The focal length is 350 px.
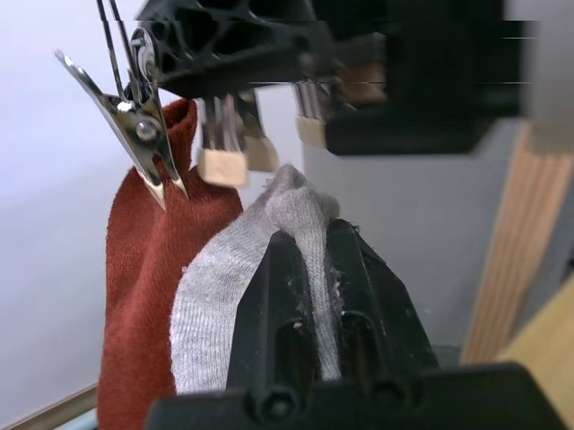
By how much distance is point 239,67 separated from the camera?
0.288 ft

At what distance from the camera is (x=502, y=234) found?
0.35m

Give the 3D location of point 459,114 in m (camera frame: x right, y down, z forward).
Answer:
(0.038, -0.023, 0.077)

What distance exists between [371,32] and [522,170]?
1.033 feet

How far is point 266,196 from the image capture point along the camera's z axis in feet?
0.39

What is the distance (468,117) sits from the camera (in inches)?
3.01

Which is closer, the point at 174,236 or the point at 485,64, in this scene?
the point at 485,64

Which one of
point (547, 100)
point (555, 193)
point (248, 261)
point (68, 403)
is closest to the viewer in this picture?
point (547, 100)

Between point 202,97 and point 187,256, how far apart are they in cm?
5.3

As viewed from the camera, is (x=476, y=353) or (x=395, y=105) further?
(x=476, y=353)

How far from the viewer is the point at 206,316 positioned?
9.6 cm

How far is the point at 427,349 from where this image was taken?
2.42 inches

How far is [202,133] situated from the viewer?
0.381 ft

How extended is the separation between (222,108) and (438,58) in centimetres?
6.3

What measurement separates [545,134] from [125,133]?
11.5 cm

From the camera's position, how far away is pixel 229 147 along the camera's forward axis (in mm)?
116

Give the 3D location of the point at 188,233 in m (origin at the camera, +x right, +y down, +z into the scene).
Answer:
(-0.035, 0.005, 0.124)

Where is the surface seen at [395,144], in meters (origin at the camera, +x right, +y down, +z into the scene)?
(0.026, -0.018, 0.086)

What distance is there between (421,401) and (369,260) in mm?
35

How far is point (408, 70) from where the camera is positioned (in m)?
0.07

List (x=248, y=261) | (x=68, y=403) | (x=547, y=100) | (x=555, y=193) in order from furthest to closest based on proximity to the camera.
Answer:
(x=68, y=403) → (x=555, y=193) → (x=248, y=261) → (x=547, y=100)

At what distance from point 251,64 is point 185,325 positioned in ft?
0.23

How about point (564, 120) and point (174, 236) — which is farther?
point (174, 236)
